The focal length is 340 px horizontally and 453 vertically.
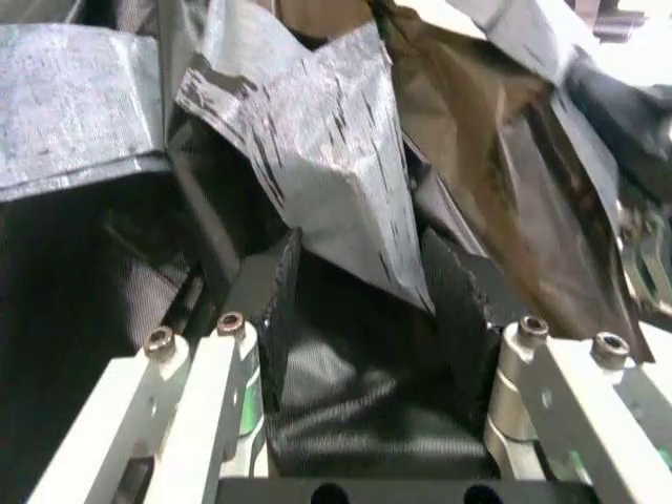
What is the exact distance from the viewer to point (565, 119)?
0.430ft

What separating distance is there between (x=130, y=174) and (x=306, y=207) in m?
0.079

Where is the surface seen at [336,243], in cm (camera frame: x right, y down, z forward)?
(0.1, -0.3, 13.4)

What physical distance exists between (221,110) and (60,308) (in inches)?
4.14

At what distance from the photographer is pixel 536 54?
133mm

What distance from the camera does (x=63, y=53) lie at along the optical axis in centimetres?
14.6

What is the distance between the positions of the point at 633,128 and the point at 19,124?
0.237 m

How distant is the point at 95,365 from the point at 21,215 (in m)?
0.068

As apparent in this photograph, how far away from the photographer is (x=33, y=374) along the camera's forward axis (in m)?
0.154

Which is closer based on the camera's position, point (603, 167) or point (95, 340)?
point (603, 167)

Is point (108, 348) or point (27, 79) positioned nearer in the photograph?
point (27, 79)

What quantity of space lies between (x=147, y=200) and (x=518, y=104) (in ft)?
0.554

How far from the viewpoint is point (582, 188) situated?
133mm

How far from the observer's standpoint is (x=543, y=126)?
5.29 inches

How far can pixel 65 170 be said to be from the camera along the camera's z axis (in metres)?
0.135

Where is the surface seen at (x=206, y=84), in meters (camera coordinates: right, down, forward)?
(-0.053, -0.053, 0.142)

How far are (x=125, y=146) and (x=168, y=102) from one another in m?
0.023

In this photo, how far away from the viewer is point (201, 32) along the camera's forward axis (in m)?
0.154

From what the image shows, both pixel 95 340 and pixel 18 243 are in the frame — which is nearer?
pixel 18 243

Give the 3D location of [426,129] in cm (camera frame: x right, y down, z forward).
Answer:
(4.0, -4.0, 14.8)

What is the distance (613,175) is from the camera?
0.136 meters
